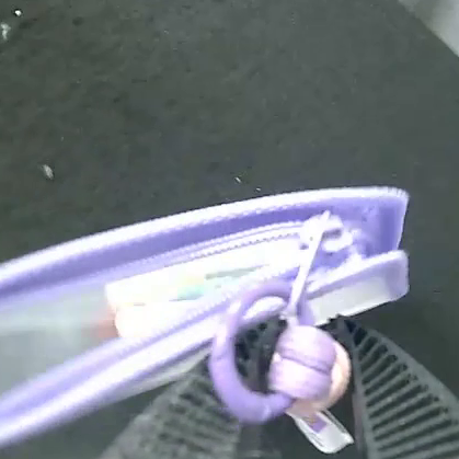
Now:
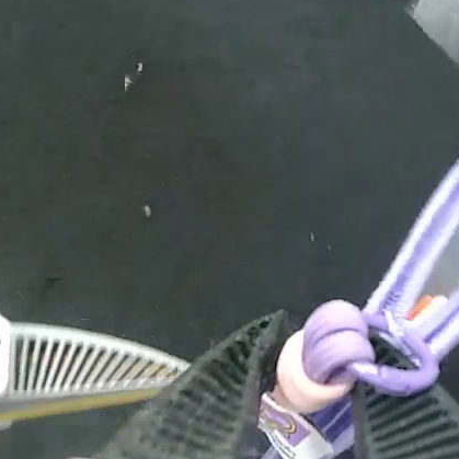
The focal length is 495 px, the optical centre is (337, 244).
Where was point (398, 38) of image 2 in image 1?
out of view
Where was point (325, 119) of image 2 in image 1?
[239, 52]
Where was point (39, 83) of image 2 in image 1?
out of view
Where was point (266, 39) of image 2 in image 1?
out of view
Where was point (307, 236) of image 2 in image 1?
[232, 180]
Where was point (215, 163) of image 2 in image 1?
[118, 111]
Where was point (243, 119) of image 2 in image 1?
[146, 60]
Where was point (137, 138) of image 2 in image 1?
[26, 91]
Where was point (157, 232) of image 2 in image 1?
[61, 193]
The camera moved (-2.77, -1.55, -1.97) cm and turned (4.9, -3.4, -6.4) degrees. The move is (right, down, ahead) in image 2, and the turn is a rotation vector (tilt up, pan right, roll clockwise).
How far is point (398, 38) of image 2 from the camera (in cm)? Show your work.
Match in image 1: out of view, so can't triangulate
Estimated depth ≈ 46.8 cm
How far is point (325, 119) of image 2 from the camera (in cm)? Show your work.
Match in image 1: (239, 52)
Lens distortion: small
Without the rotation = (239, 52) rotated by (-4.9, 3.4, 6.4) degrees = (290, 93)
Disparity in x = 290 - 325 = -35 px
Pixels from centre = 290 - 337 = -47 px
Depth = (focal length · move right - pixels from centre · move ahead) / disparity = (495 · (-2.77) - (-47) · (-1.97)) / (-35) = (-1371.15 - 92.59) / (-35) = -1463.74 / (-35) = 41.8 cm
